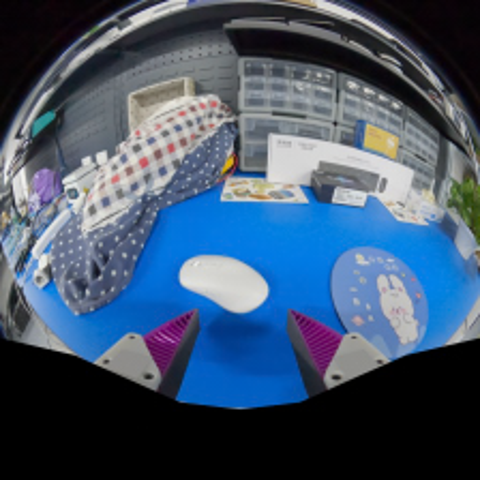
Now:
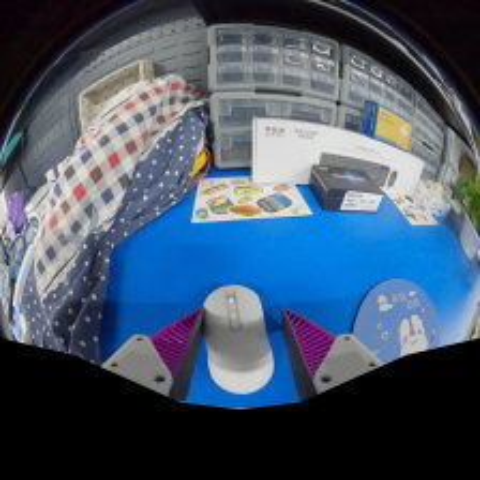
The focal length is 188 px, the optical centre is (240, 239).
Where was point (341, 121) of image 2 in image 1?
[337, 137]
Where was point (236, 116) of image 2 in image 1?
[257, 132]
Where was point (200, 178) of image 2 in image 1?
[227, 176]
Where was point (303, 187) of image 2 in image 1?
[305, 187]
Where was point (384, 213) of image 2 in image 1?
[371, 209]
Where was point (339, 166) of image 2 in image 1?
[334, 171]
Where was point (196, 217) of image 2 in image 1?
[223, 197]
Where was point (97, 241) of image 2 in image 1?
[148, 200]
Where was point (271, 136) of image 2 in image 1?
[281, 147]
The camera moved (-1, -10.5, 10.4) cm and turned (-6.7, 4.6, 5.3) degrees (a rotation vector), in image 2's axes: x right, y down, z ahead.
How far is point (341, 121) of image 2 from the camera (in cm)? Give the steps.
Match in image 1: (337, 137)
Lens distortion: too large to triangulate
Depth ~ 32.1 cm
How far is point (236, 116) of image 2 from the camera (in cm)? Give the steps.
Match in image 1: (257, 132)
Lens distortion: too large to triangulate
Depth ~ 33.2 cm
